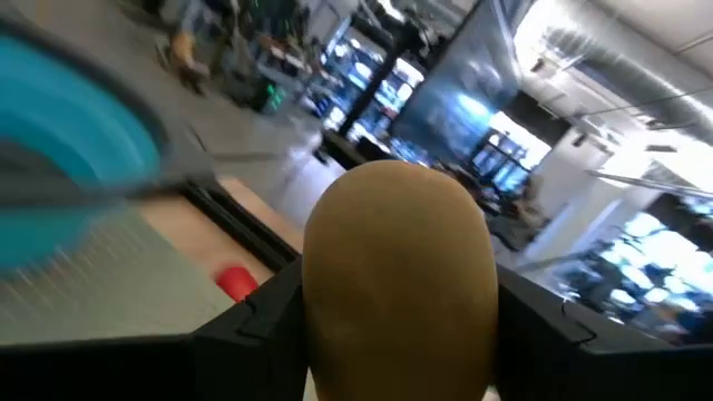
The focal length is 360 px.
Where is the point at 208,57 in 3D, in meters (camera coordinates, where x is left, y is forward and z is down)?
(1.885, 4.496, -1.845)

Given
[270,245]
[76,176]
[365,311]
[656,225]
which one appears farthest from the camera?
[656,225]

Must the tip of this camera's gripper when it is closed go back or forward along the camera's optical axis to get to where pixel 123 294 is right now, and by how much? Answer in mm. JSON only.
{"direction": "forward", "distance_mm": 99}

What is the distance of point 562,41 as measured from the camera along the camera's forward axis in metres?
3.83

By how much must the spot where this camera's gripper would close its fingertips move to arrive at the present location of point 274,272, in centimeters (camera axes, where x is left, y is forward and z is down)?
(14.8, 47.9, 9.2)

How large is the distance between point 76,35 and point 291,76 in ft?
8.02

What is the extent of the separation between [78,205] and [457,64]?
973 mm

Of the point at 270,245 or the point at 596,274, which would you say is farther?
the point at 596,274

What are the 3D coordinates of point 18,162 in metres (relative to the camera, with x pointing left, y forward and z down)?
(0.219, 0.230, -0.027)

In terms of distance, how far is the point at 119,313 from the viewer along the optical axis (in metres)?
0.20

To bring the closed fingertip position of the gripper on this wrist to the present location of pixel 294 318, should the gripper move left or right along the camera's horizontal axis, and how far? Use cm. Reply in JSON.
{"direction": "left", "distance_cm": 2.4}

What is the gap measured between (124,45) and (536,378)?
15.808ft

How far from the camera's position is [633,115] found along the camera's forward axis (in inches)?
165.72

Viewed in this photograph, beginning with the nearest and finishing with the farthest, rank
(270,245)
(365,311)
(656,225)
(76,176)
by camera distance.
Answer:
(365,311)
(76,176)
(270,245)
(656,225)

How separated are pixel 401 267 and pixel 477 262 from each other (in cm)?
1.7

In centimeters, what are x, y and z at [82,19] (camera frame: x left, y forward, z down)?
(284.9, 368.2, -190.8)

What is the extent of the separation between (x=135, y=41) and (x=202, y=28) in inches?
30.91

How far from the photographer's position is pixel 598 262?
491.6 cm

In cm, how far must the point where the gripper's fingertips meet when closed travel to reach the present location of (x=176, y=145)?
17.6

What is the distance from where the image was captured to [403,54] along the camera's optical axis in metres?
1.07

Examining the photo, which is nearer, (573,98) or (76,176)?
(76,176)

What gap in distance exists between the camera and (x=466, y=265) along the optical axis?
0.08 metres

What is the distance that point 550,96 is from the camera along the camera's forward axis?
4838 mm

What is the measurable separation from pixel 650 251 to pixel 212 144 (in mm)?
5434

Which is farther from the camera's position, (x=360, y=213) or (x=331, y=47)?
(x=331, y=47)

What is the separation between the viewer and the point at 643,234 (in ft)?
15.50

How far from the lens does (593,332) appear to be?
6.2 cm
